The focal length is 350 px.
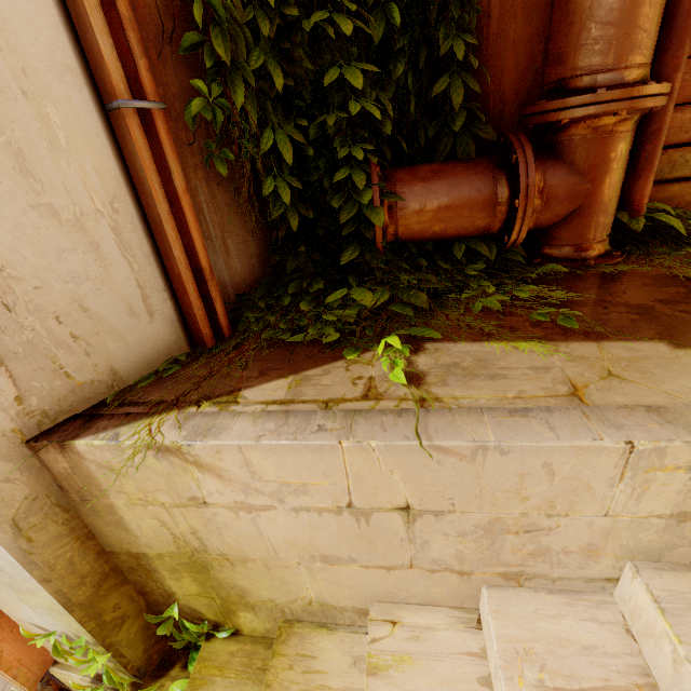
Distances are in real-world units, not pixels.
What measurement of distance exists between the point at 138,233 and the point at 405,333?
1264mm

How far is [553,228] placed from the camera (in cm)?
226

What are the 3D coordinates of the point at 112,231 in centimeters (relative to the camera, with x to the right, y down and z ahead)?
(-97, -48, 144)

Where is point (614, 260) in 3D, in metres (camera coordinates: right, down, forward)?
(1.72, -0.54, 2.20)

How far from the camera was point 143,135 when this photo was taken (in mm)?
1397

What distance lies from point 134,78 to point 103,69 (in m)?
0.12

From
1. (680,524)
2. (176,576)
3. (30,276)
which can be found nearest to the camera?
(680,524)

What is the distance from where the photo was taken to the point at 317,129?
2.00m

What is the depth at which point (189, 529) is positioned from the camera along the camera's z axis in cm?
146

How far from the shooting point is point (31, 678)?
2.13m

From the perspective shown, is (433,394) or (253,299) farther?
(253,299)

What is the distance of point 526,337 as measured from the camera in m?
1.54

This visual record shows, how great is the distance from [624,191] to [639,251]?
16.6 inches

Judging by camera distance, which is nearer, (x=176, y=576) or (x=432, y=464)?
(x=432, y=464)

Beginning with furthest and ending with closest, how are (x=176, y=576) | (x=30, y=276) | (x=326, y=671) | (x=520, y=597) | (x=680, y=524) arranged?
(x=176, y=576), (x=326, y=671), (x=520, y=597), (x=30, y=276), (x=680, y=524)

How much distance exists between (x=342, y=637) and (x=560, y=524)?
1190mm

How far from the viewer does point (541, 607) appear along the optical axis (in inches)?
51.0

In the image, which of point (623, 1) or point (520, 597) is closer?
point (520, 597)

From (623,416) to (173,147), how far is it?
6.49 ft

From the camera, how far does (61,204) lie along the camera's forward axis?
129 cm

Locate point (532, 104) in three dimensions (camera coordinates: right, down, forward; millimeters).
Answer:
(1178, -1517, 2172)

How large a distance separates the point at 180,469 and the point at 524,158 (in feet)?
7.70

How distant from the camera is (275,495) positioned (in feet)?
4.18
